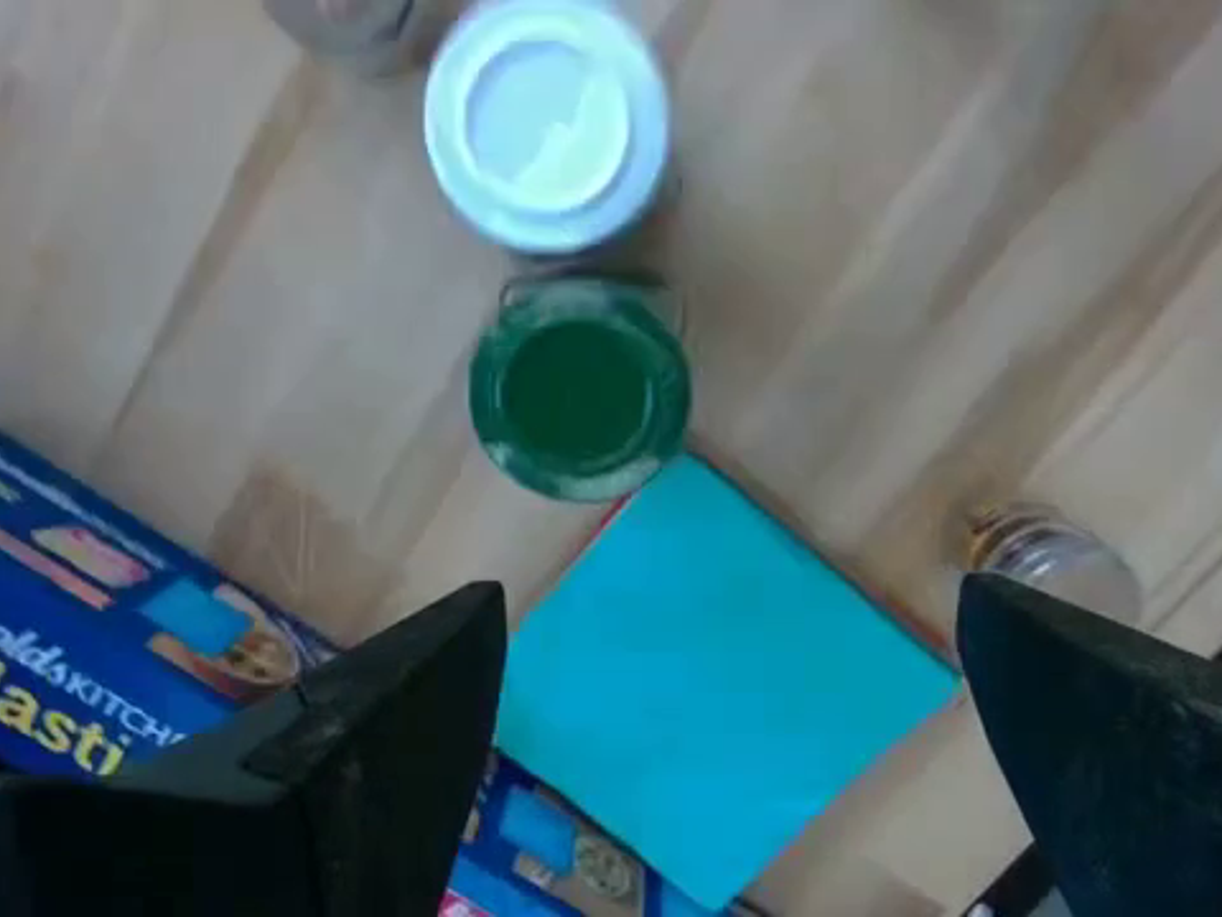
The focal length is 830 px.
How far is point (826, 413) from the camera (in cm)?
27.1
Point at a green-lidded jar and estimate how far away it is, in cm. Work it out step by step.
Pixel: (581, 380)
Edge pixels: (580, 276), (580, 500)
Span in the image = 500 - 276 = 224 px
Real span ≈ 4.4 cm
Depth = focal length * real span / span in the image = 830 * 4.4 / 224 = 16.3 cm
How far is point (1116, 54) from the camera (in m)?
0.24
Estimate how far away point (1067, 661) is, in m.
0.08
